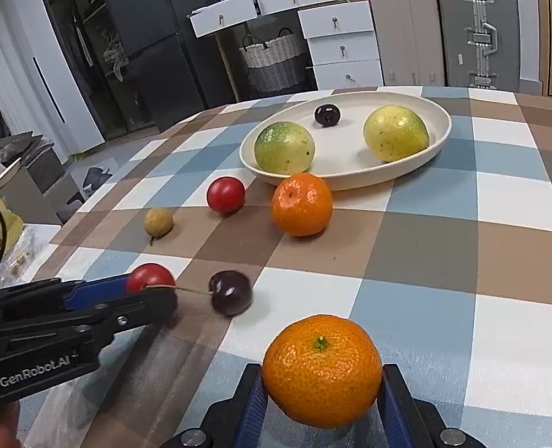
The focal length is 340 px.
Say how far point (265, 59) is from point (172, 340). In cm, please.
175 cm.
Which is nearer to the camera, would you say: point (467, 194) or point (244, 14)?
Point (467, 194).
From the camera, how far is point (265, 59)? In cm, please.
166 cm.
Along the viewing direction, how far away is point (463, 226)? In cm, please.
19 cm.
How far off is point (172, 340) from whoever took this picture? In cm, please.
19 cm.
